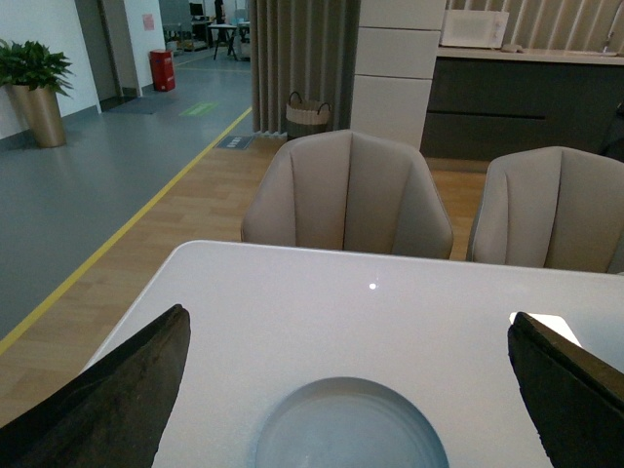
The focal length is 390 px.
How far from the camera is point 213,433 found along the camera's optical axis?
1.469 ft

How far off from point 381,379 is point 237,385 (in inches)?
7.47

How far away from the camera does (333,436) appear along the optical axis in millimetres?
440

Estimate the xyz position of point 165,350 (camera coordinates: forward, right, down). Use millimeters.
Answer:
(84, -32, 24)

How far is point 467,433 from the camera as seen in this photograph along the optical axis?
1.454 feet

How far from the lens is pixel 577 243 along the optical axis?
2.783ft

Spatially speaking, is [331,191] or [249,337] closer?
[249,337]

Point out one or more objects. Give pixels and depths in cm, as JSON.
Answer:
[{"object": "plate", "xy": [346, 427], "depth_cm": 44.9}]

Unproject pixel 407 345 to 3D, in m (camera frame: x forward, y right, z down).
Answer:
(0.572, 0.141, 0.157)

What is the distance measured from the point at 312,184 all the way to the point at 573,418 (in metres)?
0.835

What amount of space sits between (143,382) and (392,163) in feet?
2.755

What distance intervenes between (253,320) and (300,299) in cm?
9.2

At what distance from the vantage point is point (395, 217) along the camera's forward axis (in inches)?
35.62

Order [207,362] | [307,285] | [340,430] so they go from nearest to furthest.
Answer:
[340,430] → [207,362] → [307,285]

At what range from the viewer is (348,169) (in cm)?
89.3

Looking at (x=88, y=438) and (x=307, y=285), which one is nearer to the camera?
(x=88, y=438)

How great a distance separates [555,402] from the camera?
81mm

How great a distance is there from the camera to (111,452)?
2.70 inches
